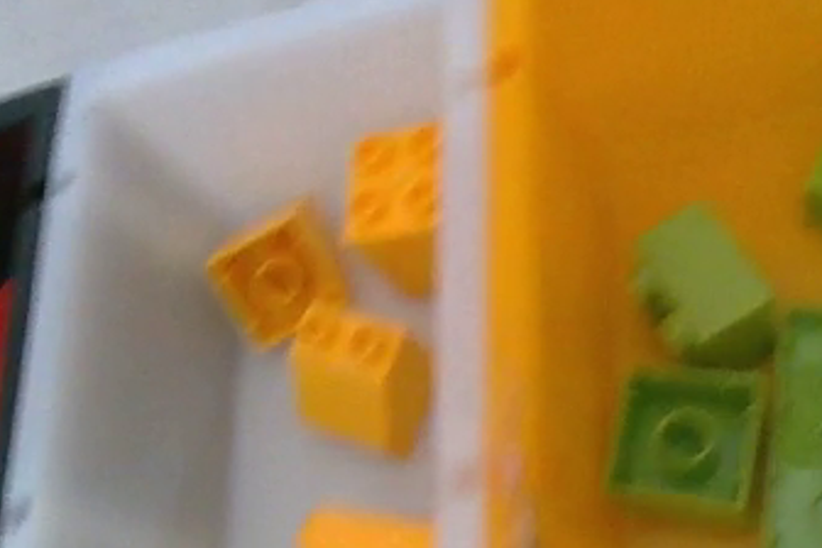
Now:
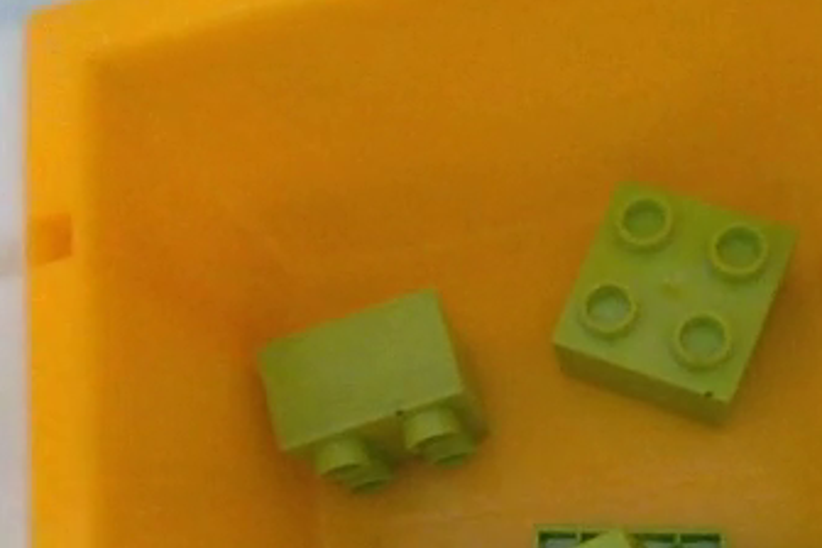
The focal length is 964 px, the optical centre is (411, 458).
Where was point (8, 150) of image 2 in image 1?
[474, 21]
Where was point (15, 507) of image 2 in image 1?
[473, 219]
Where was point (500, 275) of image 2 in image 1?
[764, 152]
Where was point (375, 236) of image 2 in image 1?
[677, 117]
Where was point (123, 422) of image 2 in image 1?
[539, 176]
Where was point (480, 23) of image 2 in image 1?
out of view
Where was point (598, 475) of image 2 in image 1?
out of view
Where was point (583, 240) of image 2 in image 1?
out of view
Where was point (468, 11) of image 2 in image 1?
out of view
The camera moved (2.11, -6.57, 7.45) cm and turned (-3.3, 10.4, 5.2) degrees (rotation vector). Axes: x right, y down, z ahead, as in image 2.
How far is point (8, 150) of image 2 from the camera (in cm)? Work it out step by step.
Same point in image 1: (474, 21)
Lens distortion: small
Corrected for the turn = (474, 21) rotated by (3.3, -10.4, -5.2) degrees = (254, -48)
Disparity in x = 254 - 8 = 246 px
Pixels from centre = 254 - 411 = -157 px
Depth = (focal length · move right - pixels from centre · move ahead) / disparity = (964 · 2.11 - (-157) · 7.45) / 246 = (2034.04 - (-1169.65)) / 246 = 3203.69 / 246 = 13.0 cm
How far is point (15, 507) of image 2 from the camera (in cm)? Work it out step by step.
Same point in image 1: (473, 219)
Lens distortion: small
Corrected for the turn = (473, 219) rotated by (3.3, -10.4, -5.2) degrees = (272, 160)
Disparity in y = 160 - 507 = -347 px
Pixels from centre = 160 - 458 = -298 px
Depth = (focal length · move down - pixels from centre · move ahead) / disparity = (964 · (-6.57) - (-298) · 7.45) / (-347) = (-6333.48 - (-2220.1)) / (-347) = -4113.38 / (-347) = 11.9 cm
